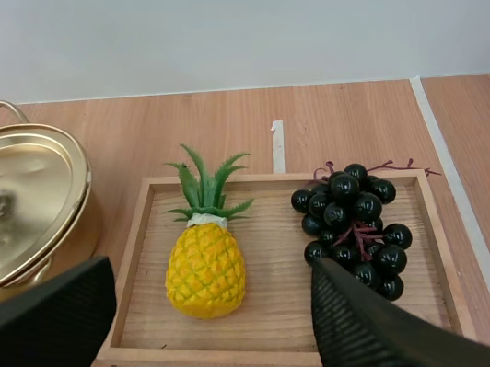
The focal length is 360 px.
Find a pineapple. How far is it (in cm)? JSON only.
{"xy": [206, 274], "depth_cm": 23.7}
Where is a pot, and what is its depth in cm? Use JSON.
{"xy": [28, 219], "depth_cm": 27.1}
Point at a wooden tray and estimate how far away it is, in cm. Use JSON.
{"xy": [267, 333], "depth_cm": 26.6}
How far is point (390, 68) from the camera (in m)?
0.418
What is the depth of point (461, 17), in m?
0.364
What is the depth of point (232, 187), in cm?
34.1
